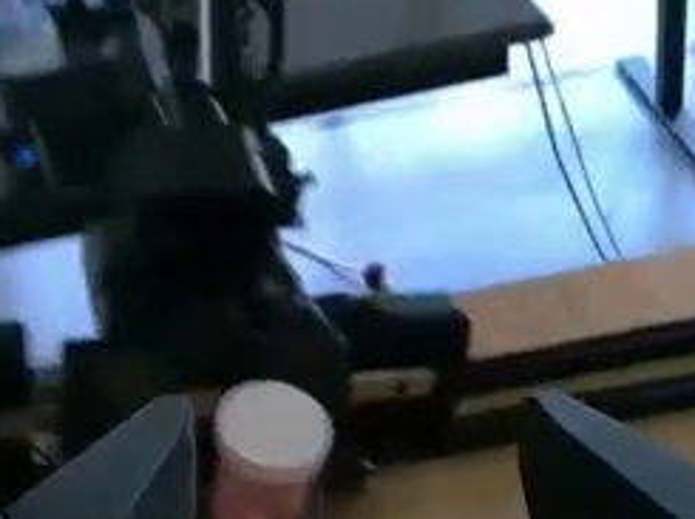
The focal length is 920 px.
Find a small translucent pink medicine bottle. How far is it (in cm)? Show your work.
Pixel: (276, 429)
Opposite edges: (214, 485), (311, 488)
Span in pixels = sqrt((311 - 214)^2 + (488 - 485)^2) = 97 px
Physical span: about 2.3 cm
Depth = focal length * physical span / span in pixels = 920 * 2.3 / 97 = 21.8 cm
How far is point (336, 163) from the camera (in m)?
2.890
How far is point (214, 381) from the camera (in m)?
0.281
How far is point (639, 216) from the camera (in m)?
2.320
